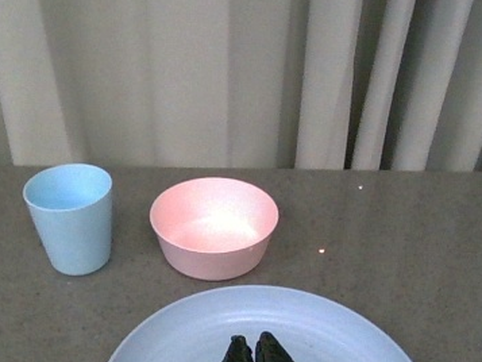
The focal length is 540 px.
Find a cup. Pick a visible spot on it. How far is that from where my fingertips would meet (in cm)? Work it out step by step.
Where the fingertips would meet: pixel (250, 348), depth ≈ 10.0 cm
Cup: pixel (68, 197), depth ≈ 51.2 cm
Forward = object depth − fingertip depth = 51.2 − 10.0 = 41.2 cm
Right of the fingertips ≈ -14.1 cm
Down from the fingertips ≈ -5.1 cm
Straight-line distance = √(forward² + right² + down²) = √(41.2² + (-14.1)² + (-5.1)²) = 43.8 cm
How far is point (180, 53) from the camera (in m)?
0.567
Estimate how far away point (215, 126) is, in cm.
61.9
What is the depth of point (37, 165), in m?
0.659
